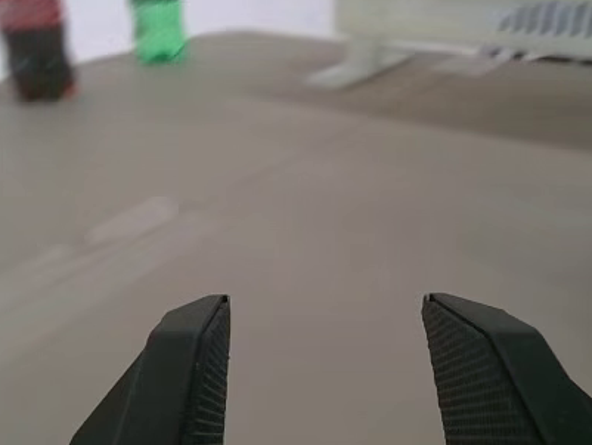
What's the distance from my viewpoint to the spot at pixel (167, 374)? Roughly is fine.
0.07 m

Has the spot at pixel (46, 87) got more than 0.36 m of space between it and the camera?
yes

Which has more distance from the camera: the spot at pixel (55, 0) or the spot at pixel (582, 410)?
the spot at pixel (55, 0)

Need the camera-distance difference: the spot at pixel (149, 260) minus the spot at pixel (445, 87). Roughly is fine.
-0.25 m

